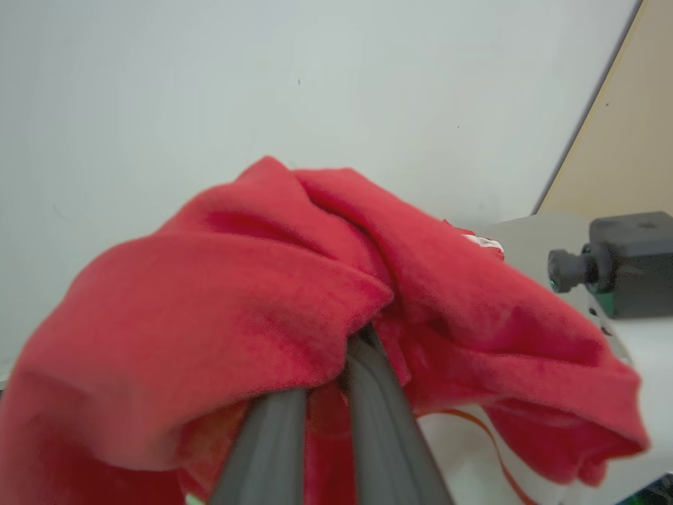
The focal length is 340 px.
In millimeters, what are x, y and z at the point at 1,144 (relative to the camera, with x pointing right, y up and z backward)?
(-446, 146, -419)

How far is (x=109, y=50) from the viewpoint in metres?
0.453

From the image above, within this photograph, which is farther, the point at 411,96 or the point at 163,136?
the point at 411,96

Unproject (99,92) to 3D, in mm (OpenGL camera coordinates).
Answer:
(-337, 228, -466)

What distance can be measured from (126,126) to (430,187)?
83.9cm

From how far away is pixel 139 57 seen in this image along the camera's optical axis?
18.82 inches

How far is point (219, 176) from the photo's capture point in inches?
25.08

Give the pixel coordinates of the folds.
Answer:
(308, 318)

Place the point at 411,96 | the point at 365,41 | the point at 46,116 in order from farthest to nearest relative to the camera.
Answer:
the point at 411,96, the point at 365,41, the point at 46,116

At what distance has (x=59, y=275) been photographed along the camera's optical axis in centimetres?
53.4

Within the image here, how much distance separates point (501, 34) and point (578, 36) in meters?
0.461

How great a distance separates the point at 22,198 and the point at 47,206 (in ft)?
0.104

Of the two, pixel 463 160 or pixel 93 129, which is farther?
pixel 463 160

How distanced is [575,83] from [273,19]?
1180mm

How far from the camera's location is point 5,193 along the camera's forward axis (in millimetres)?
444

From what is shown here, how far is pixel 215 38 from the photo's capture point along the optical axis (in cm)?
53.0

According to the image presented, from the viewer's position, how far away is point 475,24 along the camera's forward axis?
86.1 cm

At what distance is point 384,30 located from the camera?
2.344 feet
